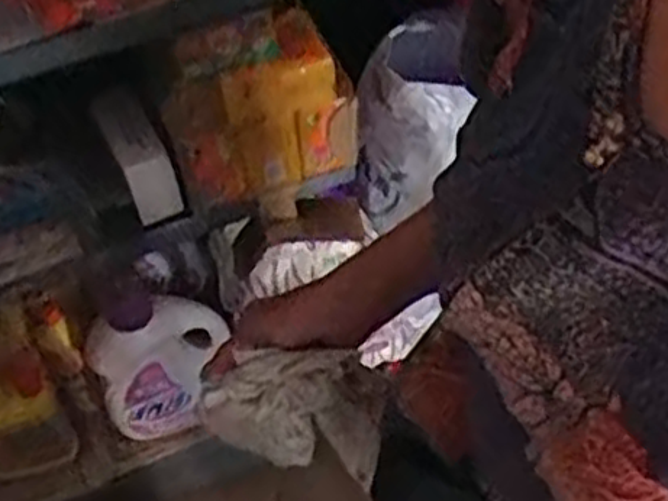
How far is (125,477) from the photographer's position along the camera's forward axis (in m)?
1.357

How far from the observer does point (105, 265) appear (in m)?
1.158

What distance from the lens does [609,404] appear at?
0.312 metres

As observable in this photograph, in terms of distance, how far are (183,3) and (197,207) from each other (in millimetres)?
281

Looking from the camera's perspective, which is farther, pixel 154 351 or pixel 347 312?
pixel 154 351

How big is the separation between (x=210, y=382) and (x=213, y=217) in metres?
0.497

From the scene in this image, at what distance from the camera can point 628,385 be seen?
0.977 ft

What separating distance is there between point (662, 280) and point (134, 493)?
1.243 meters

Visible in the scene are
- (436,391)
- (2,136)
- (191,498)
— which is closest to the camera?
(436,391)

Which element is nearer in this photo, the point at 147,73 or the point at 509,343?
the point at 509,343

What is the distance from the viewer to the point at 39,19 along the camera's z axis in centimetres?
90.9

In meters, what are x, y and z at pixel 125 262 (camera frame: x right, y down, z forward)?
(-0.264, 0.016, 1.198)

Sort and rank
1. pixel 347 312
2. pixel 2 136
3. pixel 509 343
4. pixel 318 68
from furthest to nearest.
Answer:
pixel 318 68 > pixel 2 136 > pixel 347 312 > pixel 509 343

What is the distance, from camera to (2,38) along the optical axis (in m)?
0.934

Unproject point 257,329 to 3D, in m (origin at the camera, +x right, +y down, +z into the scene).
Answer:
(-0.052, 0.053, 0.638)

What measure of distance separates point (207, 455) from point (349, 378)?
32.97 inches

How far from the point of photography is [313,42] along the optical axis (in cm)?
104.2

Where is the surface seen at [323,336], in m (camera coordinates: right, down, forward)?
(-0.007, 0.059, 0.644)

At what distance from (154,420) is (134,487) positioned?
112 millimetres

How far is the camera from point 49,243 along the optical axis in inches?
41.36

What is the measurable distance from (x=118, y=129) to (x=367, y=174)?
1.381 feet

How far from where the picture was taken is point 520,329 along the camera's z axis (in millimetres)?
344

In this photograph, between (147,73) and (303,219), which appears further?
(303,219)
